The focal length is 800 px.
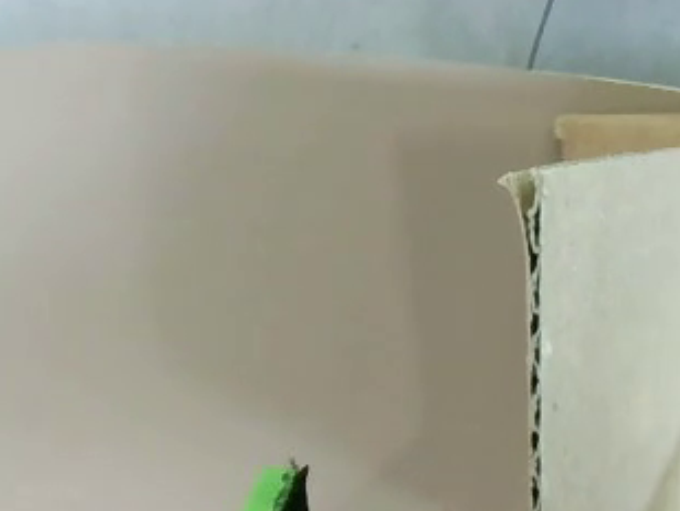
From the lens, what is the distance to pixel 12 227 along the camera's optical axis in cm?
25.9

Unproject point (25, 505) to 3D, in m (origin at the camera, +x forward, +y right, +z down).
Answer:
(0.273, -0.120, 0.090)

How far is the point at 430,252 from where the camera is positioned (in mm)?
279

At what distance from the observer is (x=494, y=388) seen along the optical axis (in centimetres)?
29.0

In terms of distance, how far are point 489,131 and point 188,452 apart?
0.513ft

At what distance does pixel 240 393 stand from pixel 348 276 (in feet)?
0.183

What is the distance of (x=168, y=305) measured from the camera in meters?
0.270

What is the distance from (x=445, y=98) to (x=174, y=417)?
0.480ft

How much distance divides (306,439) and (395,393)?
0.036 metres

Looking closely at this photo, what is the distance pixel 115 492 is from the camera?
0.906 feet

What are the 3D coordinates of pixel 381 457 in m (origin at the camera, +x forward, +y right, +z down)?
(0.287, 0.014, 0.074)

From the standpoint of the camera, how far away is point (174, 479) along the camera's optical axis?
27.9 centimetres

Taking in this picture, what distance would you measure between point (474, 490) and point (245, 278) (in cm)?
11.9

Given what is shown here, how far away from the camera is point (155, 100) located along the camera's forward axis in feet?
0.852

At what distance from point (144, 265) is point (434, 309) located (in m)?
0.103

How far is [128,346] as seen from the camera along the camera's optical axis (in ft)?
0.886

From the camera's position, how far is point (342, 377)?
0.282 metres

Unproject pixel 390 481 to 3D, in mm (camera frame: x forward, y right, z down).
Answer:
(290, 18, 84)
